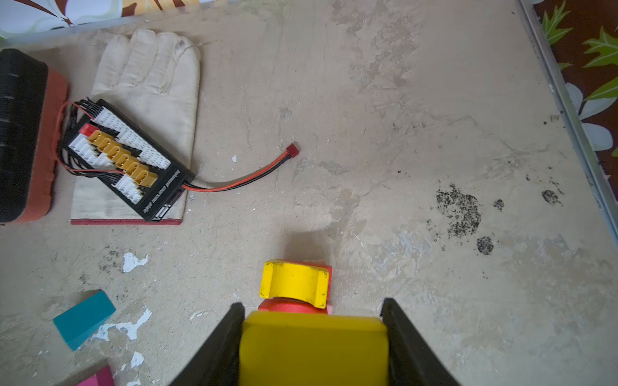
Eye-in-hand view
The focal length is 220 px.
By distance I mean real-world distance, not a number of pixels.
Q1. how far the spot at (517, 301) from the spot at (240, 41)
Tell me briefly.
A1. About 45.2 cm, straight-line.

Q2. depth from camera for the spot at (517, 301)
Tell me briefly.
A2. About 23.2 cm from the camera.

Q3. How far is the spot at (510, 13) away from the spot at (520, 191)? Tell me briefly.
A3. It's about 23.7 cm.

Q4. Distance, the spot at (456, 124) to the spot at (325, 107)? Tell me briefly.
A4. Close to 16.5 cm.

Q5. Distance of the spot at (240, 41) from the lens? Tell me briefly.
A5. The depth is 30.9 cm.

